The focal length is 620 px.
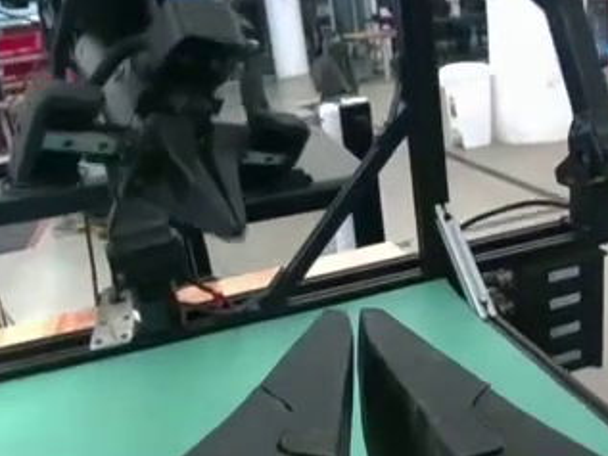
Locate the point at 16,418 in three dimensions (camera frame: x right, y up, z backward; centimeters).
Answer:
(-30.1, -19.9, -64.3)

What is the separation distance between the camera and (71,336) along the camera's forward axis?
0.79 metres

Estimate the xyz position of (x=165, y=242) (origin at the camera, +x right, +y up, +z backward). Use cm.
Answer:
(-15.9, -1.6, -71.3)

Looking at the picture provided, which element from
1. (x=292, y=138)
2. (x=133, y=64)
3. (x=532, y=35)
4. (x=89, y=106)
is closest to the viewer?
(x=89, y=106)

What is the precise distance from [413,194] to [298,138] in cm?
39.1

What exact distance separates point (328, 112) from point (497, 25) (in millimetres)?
3038

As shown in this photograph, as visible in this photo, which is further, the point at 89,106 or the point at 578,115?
the point at 578,115

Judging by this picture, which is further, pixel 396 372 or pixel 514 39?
pixel 514 39

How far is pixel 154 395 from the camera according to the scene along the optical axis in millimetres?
651

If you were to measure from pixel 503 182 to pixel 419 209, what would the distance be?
11.263 ft

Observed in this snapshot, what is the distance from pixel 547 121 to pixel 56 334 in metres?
4.52

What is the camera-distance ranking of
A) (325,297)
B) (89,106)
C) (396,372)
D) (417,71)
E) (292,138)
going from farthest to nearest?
1. (325,297)
2. (417,71)
3. (292,138)
4. (89,106)
5. (396,372)

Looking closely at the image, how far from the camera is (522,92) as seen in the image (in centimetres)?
463.2

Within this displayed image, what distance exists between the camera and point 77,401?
659 mm

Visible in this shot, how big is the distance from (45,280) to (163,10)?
3.32 meters

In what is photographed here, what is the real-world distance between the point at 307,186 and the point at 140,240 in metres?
0.48

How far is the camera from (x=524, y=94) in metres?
4.63

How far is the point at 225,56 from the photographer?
366mm

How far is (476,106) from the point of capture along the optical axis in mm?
4855

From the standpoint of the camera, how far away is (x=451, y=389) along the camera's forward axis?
0.07 metres

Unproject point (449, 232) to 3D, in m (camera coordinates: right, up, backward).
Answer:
(0.180, -0.006, -0.773)

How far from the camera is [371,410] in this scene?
0.09m

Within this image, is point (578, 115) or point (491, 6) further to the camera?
point (491, 6)
